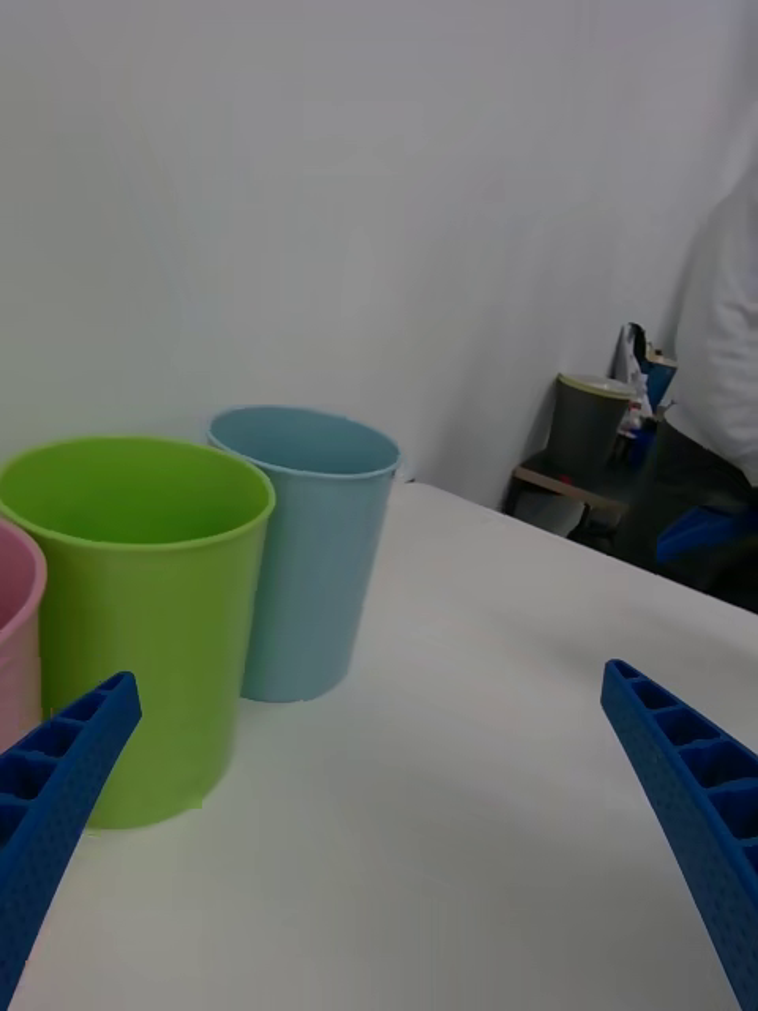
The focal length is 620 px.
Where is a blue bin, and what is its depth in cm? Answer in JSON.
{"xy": [332, 490], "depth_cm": 45.7}
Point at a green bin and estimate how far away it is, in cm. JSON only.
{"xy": [165, 563], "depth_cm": 32.6}
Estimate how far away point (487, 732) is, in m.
0.559
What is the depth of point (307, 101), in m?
0.569
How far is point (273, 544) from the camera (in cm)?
47.2
